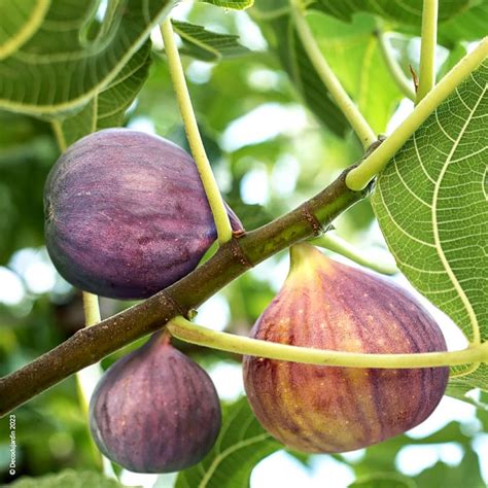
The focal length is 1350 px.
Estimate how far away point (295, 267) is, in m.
0.354
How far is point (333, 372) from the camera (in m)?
0.327
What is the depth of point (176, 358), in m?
0.361
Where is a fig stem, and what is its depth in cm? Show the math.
Pixel: (196, 135)
Edge pixels: (163, 24), (224, 242)
Span in pixels = √((224 - 163)² + (242 - 24)²) = 226 px
True span ≈ 5.7 cm
Depth = focal length · true span / span in pixels = 1350 · 5.7 / 226 = 34.0 cm
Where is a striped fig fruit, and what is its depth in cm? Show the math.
Pixel: (349, 328)
Edge pixels: (333, 260), (349, 450)
Span in pixels = √((349 - 333)² + (450 - 260)²) = 191 px
True span ≈ 4.7 cm
Depth = focal length · true span / span in pixels = 1350 · 4.7 / 191 = 33.2 cm
